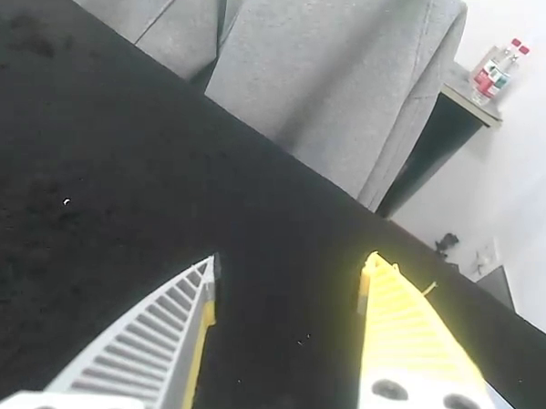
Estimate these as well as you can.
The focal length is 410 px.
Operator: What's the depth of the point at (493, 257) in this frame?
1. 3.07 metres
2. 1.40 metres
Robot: 2. 1.40 metres
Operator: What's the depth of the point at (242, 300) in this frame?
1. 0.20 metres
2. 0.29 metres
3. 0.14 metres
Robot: 2. 0.29 metres
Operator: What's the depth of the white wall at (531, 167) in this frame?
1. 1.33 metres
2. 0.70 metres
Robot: 1. 1.33 metres
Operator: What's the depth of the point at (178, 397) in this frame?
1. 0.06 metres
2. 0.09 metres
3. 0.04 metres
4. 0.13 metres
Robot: 2. 0.09 metres
